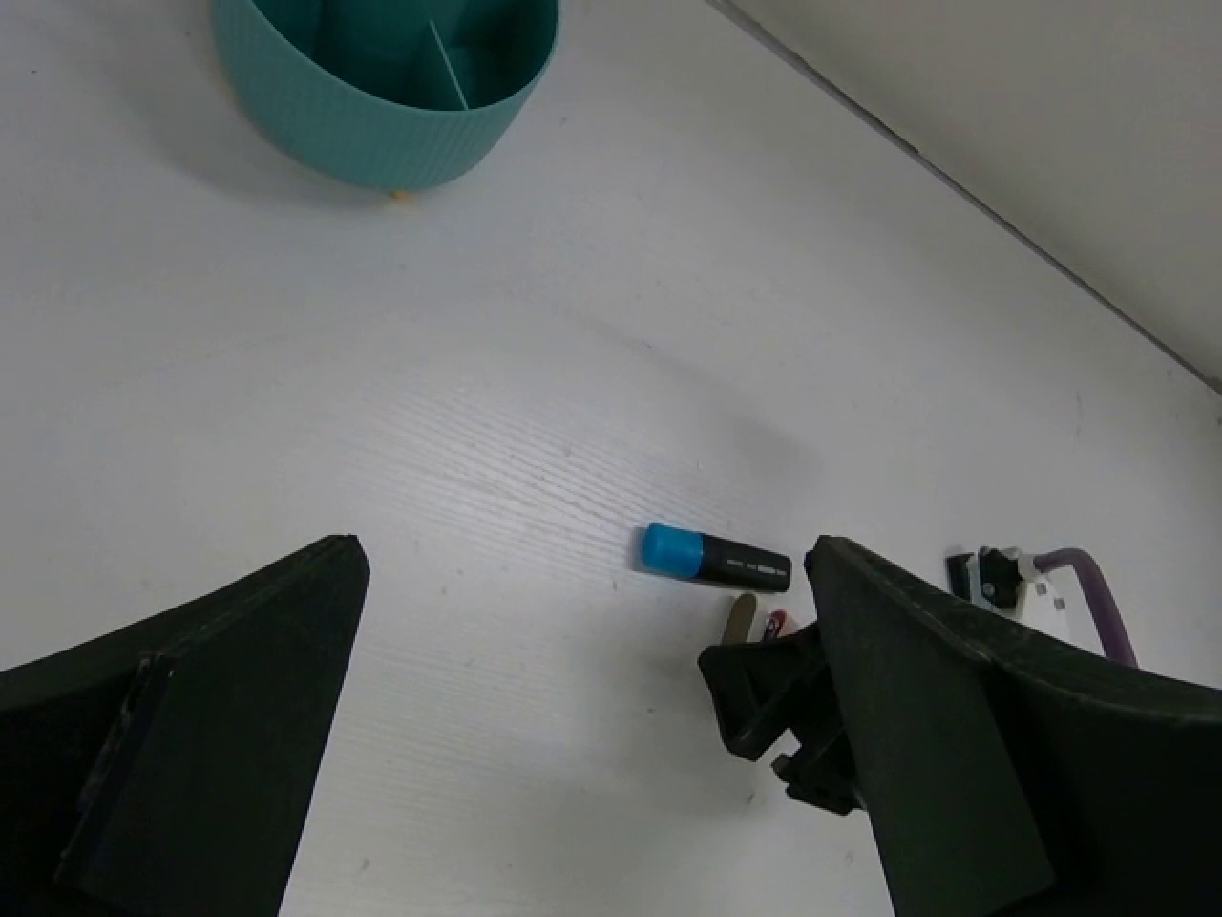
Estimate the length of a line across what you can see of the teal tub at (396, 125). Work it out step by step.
True size: about 13.0 cm
Edges: (239, 95), (527, 95)
Apparent size = 527 - 239 = 288 px
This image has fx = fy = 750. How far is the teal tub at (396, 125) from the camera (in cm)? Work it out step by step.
Depth = focal length * true size / apparent size = 750 * 13.0 / 288 = 33.9 cm
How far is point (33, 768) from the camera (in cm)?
6.6
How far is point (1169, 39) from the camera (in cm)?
50.1
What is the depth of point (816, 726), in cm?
34.7
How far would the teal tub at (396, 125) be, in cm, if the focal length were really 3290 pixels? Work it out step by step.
Depth = focal length * true size / apparent size = 3290 * 13.0 / 288 = 148.5 cm
